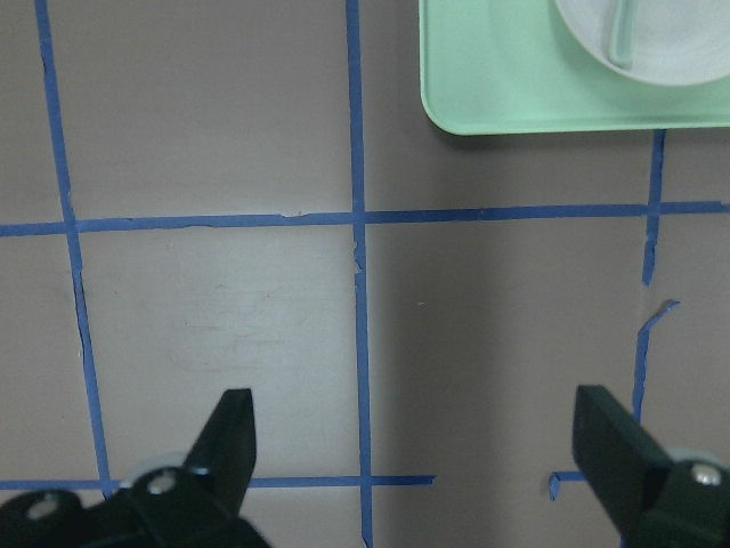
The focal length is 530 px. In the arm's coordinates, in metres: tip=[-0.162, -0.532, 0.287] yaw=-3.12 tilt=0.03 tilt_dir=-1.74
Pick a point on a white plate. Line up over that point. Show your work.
White plate: at (680, 34)
Going straight down, the gripper lands at: (393, 258)
Error right in the picture ≈ 0.221 m
Error up in the picture ≈ 0.172 m
Picture right, in the arm's axes = (cos(yaw), sin(yaw)) = (cos(-3.12), sin(-3.12)) = (-1.000, -0.022)
Picture up, in the arm's axes = (-sin(yaw), cos(yaw)) = (0.022, -1.000)
Move = error right · picture right + error up · picture up = 0.221 · (-1.000, -0.022) + 0.172 · (0.022, -1.000) = (-0.217, -0.177) m
New position = tip + move = (-0.162, -0.532) + (-0.217, -0.177) = (-0.379, -0.709) m
Length of the move = √((-0.217)² + (-0.177)²) = 0.280 m
Already lined up (within 0.02 m)? 0.280 ≥ 0.02, so no
